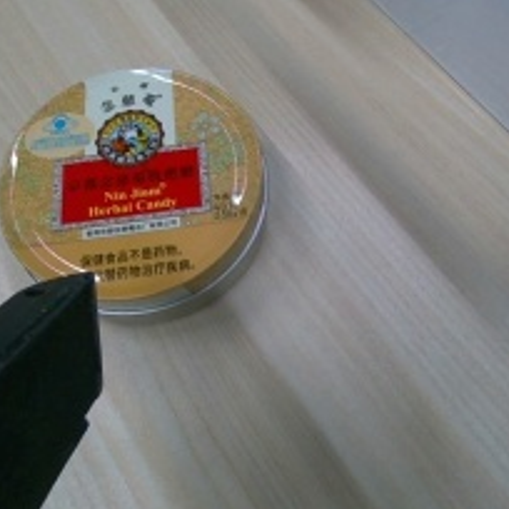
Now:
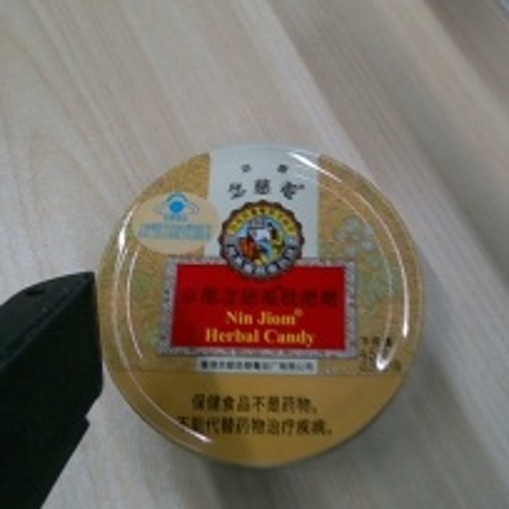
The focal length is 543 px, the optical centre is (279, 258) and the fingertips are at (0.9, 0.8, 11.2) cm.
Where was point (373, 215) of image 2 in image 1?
[217, 108]
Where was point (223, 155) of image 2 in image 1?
[95, 82]
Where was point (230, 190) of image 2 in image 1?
[103, 106]
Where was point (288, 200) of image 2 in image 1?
[149, 107]
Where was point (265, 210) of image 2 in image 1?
[132, 117]
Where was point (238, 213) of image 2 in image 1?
[110, 122]
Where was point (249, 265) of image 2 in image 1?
[121, 157]
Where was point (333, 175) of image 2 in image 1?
[184, 84]
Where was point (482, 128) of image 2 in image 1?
[321, 52]
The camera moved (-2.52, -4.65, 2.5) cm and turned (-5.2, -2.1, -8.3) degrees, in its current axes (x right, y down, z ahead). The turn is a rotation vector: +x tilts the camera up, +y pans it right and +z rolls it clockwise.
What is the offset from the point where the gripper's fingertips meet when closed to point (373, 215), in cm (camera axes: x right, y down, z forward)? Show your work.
Same point in image 1: (217, 108)
Lens distortion: small
Without the rotation = (217, 108) rotated by (5.2, 2.1, 8.3) degrees = (262, 48)
Shift in y = 48 - 215 = -167 px
Pixels from centre = 48 - 258 = -210 px
Depth = (focal length × move down - pixels from centre × move ahead) / shift = (543 × (-4.65) - (-210) × 2.5) / (-167) = (-2524.95 - (-525)) / (-167) = -1999.95 / (-167) = 12.0 cm
Right of the camera = (x - centre x) × depth / focal length = (373 - 279) × 12.0 / 543 = 2.1 cm
Down from the camera = (y - centre y) × depth / focal length = (215 - 258) × 12.0 / 543 = -1.0 cm
Offset = (right, down, depth) - fingertips = (2.1, -1.0, 12.0) - (0.9, 0.8, 11.2) = (1.2, -1.8, 0.8) cm
Is that point where the fingertips would close? maybe
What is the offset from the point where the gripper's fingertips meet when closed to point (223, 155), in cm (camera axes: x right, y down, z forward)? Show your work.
Same point in image 1: (95, 82)
Lens distortion: small
Without the rotation = (95, 82) rotated by (5.2, 2.1, 8.3) degrees = (142, 4)
Shift in y = 4 - 155 = -151 px
Pixels from centre = 4 - 258 = -254 px
Depth = (focal length × move down - pixels from centre × move ahead) / shift = (543 × (-4.65) - (-254) × 2.5) / (-151) = (-2524.95 - (-635)) / (-151) = -1889.95 / (-151) = 12.5 cm
Right of the camera = (x - centre x) × depth / focal length = (223 - 279) × 12.5 / 543 = -1.3 cm
Down from the camera = (y - centre y) × depth / focal length = (155 - 258) × 12.5 / 543 = -2.4 cm
Offset = (right, down, depth) - fingertips = (-1.3, -2.4, 12.5) - (0.9, 0.8, 11.2) = (-2.2, -3.2, 1.3) cm
Is that point where the fingertips would close? no
